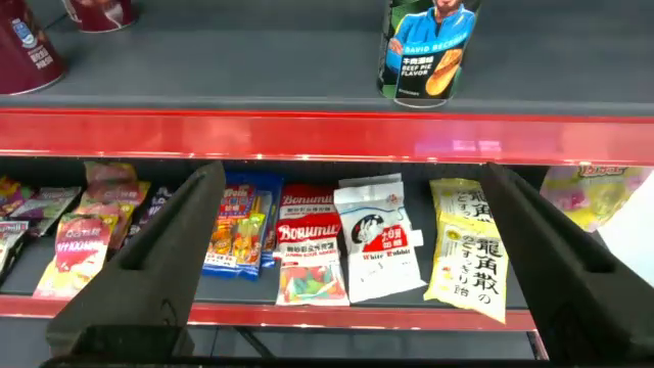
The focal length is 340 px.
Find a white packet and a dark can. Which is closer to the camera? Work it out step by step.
White packet: pixel (384, 270), depth ≈ 59.7 cm
Dark can: pixel (427, 25), depth ≈ 22.1 cm
Comparison: 22.1 < 59.7
Closer: dark can
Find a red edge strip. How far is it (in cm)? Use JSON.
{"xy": [209, 313], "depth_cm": 59.0}
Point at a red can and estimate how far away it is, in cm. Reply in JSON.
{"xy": [100, 15], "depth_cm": 36.1}
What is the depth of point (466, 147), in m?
0.274
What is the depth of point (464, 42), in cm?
23.6
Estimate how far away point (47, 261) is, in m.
0.653
